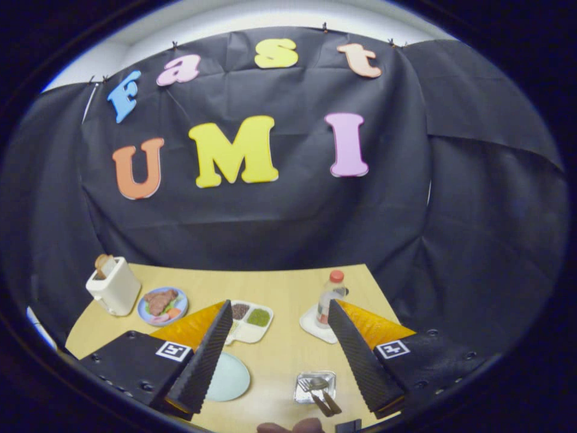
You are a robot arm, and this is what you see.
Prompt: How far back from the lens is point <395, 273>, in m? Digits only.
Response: 0.886

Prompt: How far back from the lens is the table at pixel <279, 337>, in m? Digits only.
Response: 0.421

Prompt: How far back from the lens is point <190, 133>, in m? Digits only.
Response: 0.650

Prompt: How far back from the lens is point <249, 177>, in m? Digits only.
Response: 0.741

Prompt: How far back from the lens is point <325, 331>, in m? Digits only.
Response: 0.426

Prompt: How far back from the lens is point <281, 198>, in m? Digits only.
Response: 0.774

